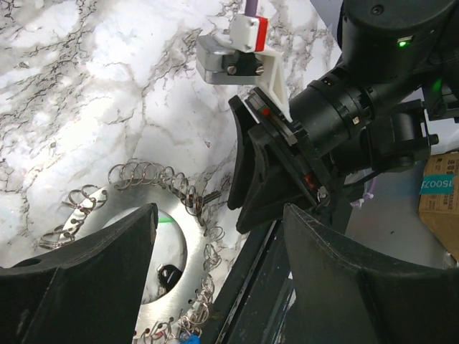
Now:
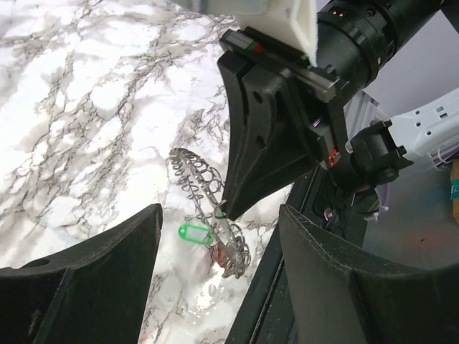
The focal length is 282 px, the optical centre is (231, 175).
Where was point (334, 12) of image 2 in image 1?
moved
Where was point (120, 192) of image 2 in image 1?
[68, 123]
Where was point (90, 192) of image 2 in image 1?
[15, 114]
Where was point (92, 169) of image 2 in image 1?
[21, 76]
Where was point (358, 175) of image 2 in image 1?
[365, 158]
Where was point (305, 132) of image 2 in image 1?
moved
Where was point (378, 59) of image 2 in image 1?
moved
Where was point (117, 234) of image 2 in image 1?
on the gripper
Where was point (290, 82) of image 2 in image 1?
moved
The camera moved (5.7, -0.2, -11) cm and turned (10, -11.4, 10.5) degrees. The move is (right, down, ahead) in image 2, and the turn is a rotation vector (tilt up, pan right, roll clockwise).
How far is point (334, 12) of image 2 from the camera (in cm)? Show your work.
Same point in image 1: it moved, so can't triangulate
Depth by eye: about 17.0 cm
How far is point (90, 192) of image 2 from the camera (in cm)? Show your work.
Same point in image 1: (15, 114)
Lens distortion: small
With the camera's turn undone = (15, 114) rotated by (-10, 11.4, -10.5) degrees = (92, 198)
Shift in y = 198 - 192 = 6 px, too small to triangulate
Depth by eye: about 36.4 cm
